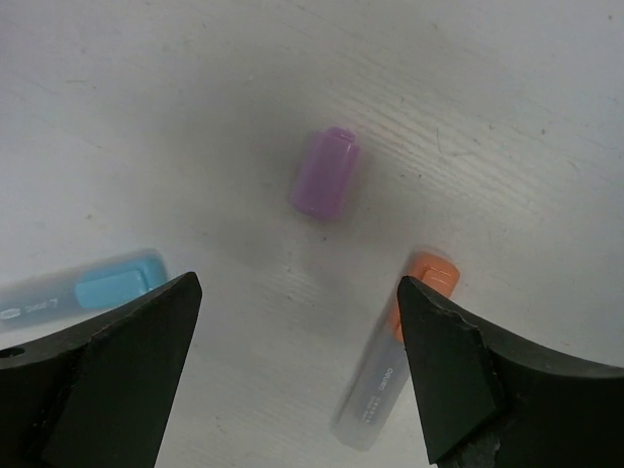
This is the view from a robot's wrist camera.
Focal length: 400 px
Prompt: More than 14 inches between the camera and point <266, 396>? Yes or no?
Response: No.

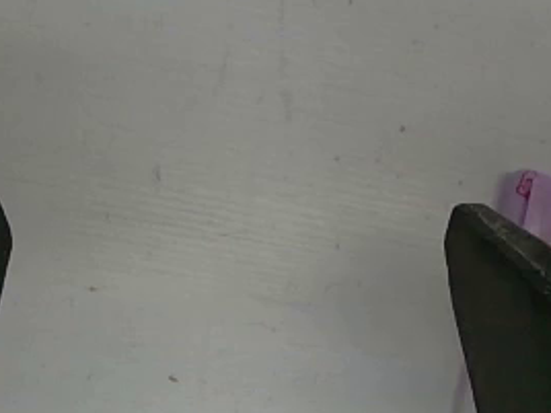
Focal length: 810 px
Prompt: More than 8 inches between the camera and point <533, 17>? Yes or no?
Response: Yes.

